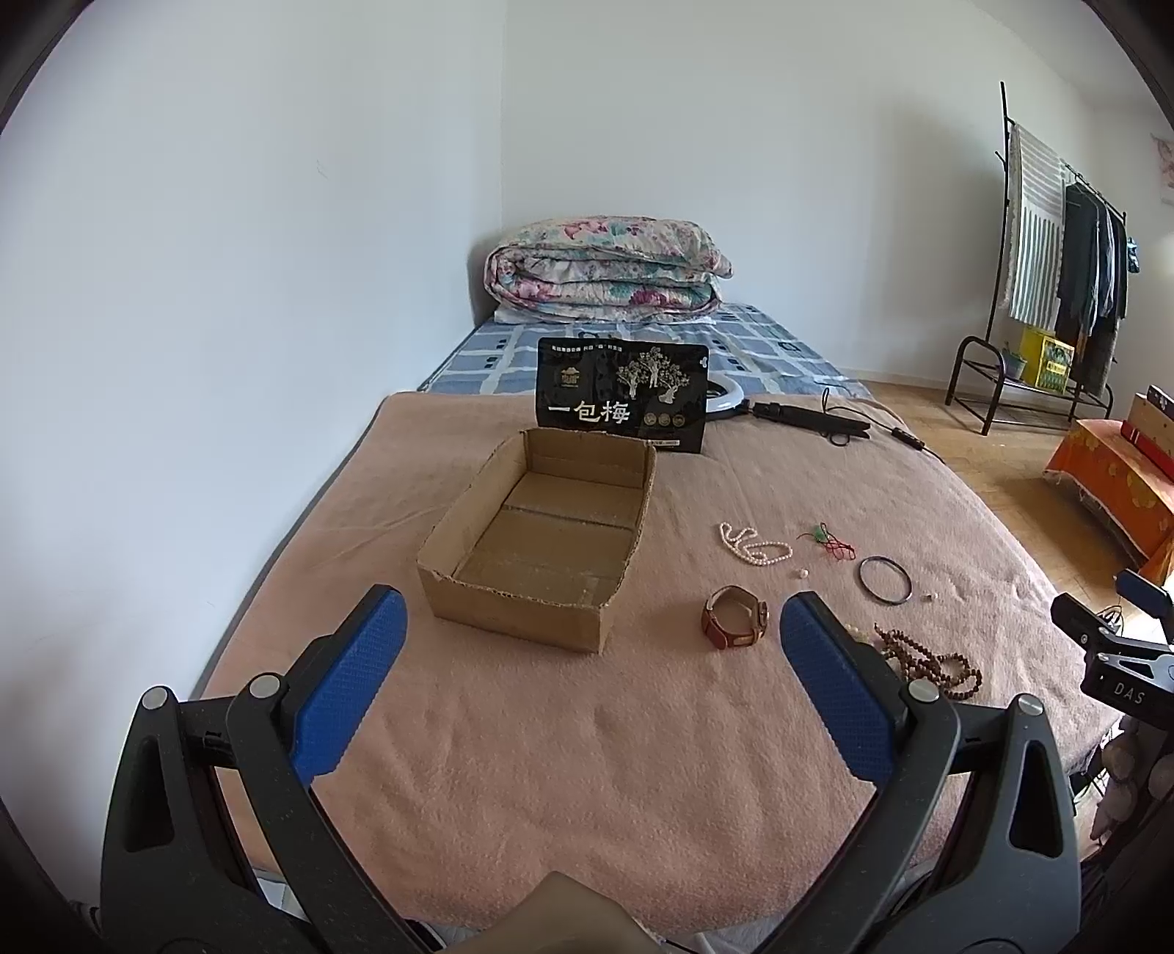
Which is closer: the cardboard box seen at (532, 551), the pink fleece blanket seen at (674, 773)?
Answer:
The pink fleece blanket.
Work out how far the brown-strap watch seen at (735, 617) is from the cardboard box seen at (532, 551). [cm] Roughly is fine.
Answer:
21 cm.
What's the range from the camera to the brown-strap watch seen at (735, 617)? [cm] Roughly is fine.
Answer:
37 cm.
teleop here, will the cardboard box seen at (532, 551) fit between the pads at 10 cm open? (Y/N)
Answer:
N.
